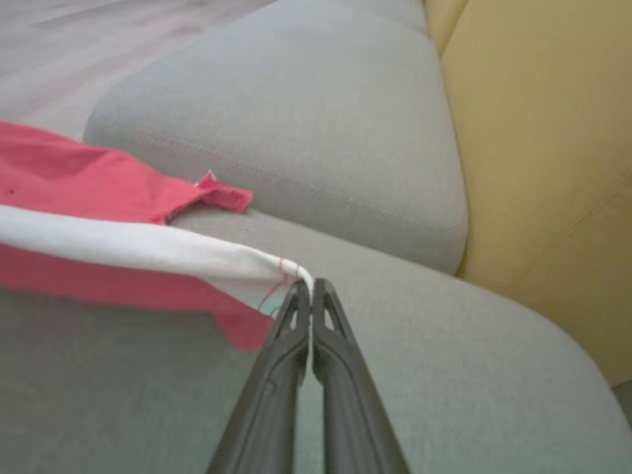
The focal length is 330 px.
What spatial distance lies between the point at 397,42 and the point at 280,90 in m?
0.60

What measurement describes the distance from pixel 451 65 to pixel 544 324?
0.90m

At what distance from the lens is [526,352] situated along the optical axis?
0.28 m

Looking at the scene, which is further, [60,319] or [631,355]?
[631,355]

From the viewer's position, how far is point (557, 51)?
18.30 inches

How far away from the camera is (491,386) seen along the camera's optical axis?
23.7 centimetres

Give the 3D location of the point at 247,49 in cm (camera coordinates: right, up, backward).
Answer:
(-12.4, 33.6, -60.2)

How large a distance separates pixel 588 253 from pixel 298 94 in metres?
0.43

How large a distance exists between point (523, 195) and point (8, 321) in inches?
19.93

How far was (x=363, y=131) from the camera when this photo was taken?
0.50 m

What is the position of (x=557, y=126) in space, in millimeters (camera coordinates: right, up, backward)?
(290, 133, -402)

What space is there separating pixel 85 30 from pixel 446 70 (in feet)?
4.77

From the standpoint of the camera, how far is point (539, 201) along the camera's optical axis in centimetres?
38.7

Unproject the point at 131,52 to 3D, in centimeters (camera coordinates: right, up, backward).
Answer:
(-73.3, 73.3, -131.0)

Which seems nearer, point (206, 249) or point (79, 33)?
point (206, 249)

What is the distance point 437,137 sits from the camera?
0.58 m

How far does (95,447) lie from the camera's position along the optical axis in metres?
0.14

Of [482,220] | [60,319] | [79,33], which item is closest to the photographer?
[60,319]

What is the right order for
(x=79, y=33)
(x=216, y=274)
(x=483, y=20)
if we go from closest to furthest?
1. (x=216, y=274)
2. (x=483, y=20)
3. (x=79, y=33)

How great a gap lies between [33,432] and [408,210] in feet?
1.34

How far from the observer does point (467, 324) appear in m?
0.28

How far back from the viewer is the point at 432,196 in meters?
0.46

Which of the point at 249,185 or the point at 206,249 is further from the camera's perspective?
the point at 249,185
